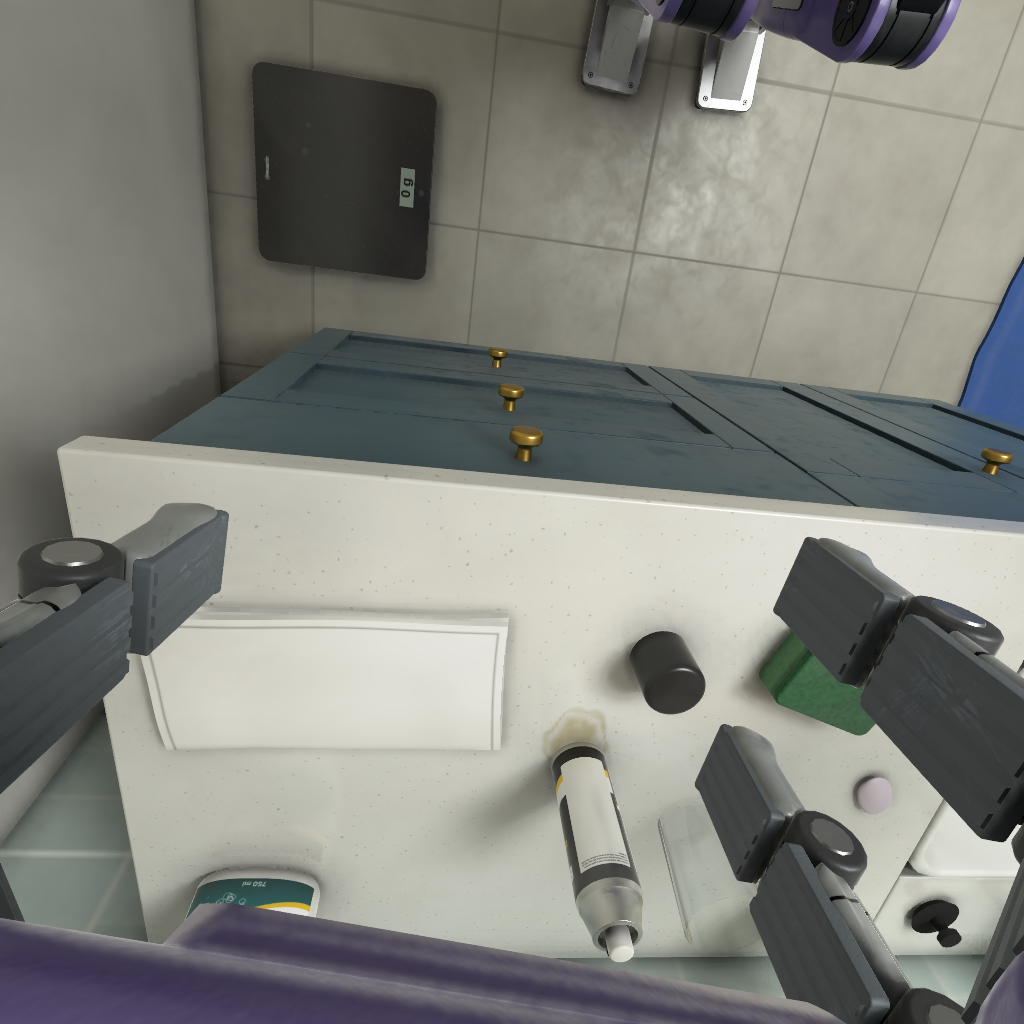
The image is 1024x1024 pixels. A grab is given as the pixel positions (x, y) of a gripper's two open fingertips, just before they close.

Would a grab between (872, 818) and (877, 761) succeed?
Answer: Yes

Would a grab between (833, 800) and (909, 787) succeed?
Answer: Yes

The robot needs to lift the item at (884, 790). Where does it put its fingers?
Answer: [[842, 804], [902, 778]]

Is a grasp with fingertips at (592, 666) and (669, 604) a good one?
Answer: No

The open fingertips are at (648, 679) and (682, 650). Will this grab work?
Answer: No

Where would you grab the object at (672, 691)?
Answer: [[622, 680], [703, 645]]

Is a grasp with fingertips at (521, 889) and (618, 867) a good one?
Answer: No

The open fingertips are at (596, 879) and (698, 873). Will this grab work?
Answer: No

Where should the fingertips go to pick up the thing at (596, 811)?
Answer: [[562, 912], [657, 892]]

